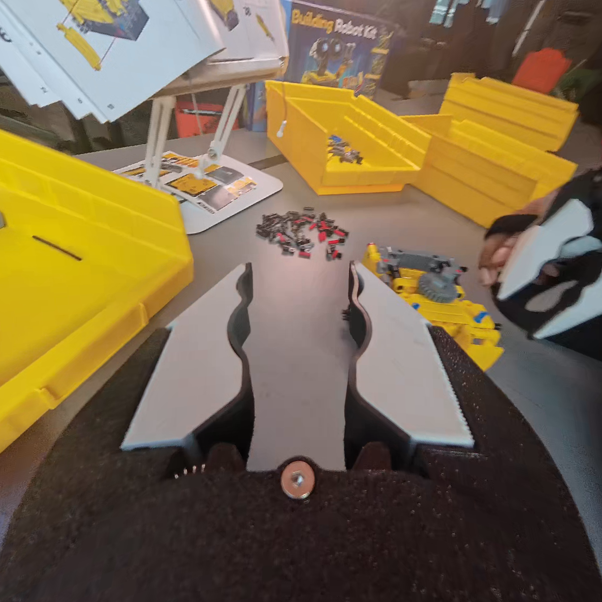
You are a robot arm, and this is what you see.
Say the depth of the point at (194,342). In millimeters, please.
88 millimeters.

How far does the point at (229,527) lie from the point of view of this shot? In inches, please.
1.9 inches.

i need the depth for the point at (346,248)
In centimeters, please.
40.5 centimeters.

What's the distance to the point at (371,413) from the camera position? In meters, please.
0.069 meters.

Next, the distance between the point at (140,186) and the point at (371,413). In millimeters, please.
254 millimeters.

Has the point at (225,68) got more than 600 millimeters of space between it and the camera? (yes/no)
No.

